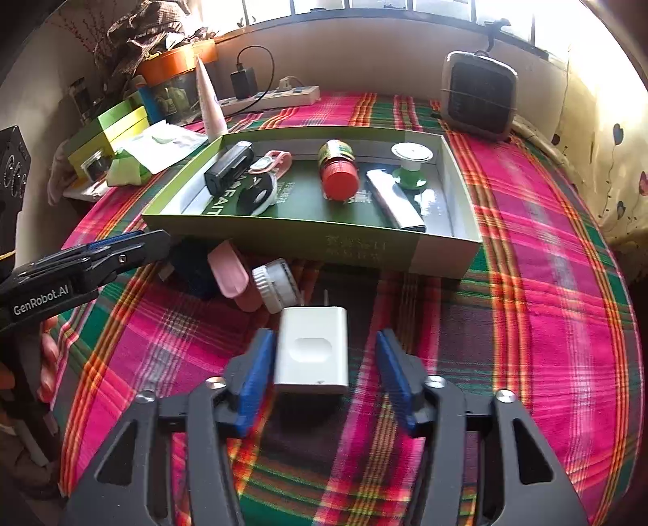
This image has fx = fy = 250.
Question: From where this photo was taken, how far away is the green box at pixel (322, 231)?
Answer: Depth: 5.3 inches.

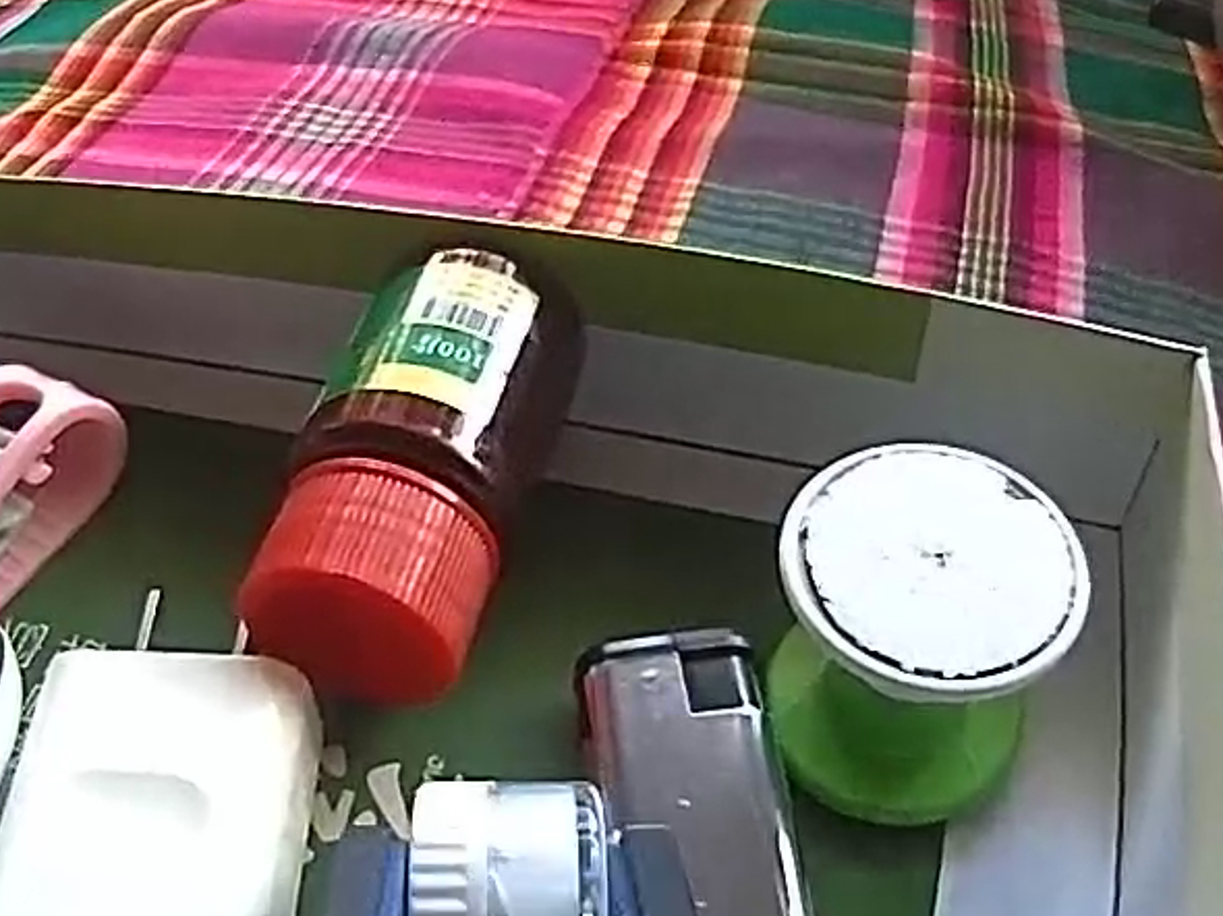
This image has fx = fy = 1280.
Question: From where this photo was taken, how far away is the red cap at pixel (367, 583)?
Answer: Depth: 5.4 inches.

